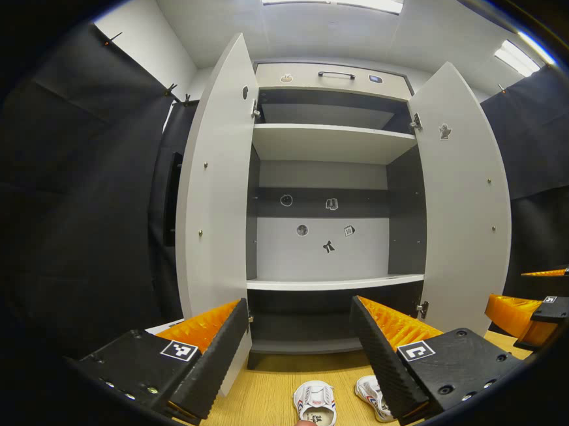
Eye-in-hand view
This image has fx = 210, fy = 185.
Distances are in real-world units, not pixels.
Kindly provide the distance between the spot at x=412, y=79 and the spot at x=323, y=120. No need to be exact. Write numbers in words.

one hundred seventy centimetres

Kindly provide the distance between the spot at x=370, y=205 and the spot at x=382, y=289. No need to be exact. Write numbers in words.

thirty-six centimetres

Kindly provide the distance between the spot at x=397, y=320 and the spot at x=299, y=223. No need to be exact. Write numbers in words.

sixty-four centimetres

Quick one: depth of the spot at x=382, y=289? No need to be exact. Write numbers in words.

sixty-six centimetres

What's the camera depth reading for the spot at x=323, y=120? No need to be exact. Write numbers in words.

seventy-two centimetres

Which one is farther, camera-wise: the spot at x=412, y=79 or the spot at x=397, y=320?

the spot at x=412, y=79

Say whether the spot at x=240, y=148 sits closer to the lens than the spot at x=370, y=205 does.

yes

